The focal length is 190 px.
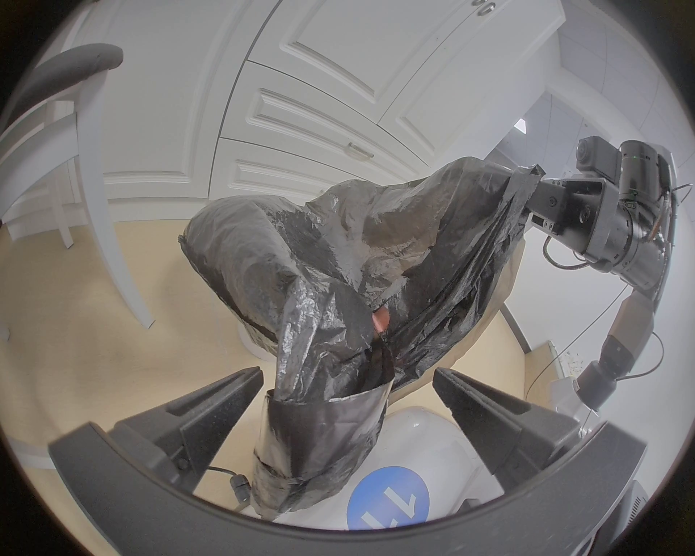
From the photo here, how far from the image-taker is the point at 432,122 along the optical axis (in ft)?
1.705

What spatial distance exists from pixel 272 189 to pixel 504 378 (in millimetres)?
1628

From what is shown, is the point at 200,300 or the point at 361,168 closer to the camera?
the point at 200,300

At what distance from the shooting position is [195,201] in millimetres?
410

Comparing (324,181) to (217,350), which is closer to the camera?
(217,350)

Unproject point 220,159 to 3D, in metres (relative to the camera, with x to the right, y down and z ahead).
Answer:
(-0.314, -0.293, 0.359)

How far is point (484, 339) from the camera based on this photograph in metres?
1.053

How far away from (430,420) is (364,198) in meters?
0.369

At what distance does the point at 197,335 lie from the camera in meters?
0.310

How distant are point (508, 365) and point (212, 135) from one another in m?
1.971

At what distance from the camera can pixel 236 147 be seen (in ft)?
1.168

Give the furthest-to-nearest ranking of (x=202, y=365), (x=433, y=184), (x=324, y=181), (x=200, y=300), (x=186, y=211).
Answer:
(x=324, y=181) → (x=186, y=211) → (x=200, y=300) → (x=202, y=365) → (x=433, y=184)

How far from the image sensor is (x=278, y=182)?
50.4 centimetres

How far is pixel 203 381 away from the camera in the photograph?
10.69 inches

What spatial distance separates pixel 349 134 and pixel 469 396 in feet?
2.039

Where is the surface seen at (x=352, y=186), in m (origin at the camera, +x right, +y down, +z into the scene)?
(0.009, -0.176, 0.338)

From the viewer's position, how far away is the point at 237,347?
1.134 ft

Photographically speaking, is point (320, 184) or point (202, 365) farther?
point (320, 184)

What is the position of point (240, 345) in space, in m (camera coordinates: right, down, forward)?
(-0.227, 0.143, 0.351)

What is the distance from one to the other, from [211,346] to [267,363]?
0.122 meters

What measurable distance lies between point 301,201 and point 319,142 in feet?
0.694

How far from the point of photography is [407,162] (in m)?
0.655

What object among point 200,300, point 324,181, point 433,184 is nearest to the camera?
point 433,184
